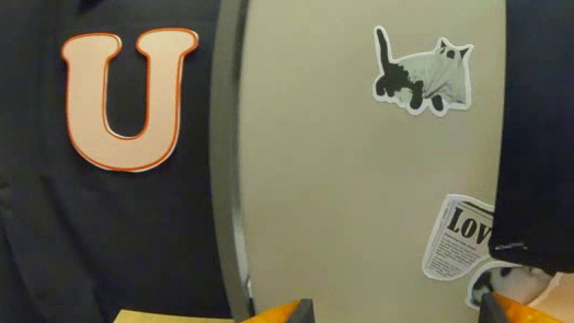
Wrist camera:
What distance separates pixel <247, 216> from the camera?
Looks like 26.3 cm.
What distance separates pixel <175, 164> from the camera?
Looks like 69.0 cm.
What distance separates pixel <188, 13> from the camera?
Looks like 63.0 cm.
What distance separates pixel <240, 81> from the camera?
Looks like 24.4 cm.
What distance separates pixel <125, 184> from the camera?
Looks like 69.0 cm.
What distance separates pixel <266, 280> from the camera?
Looks like 26.9 cm.
